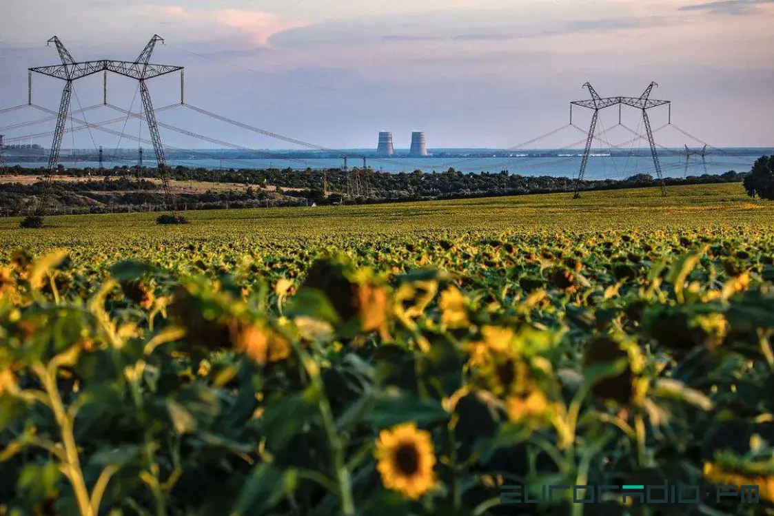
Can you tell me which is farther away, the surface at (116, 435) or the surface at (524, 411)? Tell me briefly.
I think the surface at (116, 435).
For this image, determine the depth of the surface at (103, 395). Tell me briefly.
Estimated at 3.12 m.
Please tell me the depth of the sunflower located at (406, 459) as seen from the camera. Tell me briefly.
2.99 m from the camera.
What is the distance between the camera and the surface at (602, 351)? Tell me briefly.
I'd say 3.38 m.
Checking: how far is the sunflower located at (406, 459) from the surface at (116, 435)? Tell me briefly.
~0.84 m
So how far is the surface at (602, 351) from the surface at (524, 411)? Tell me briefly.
The distance is about 0.55 m.
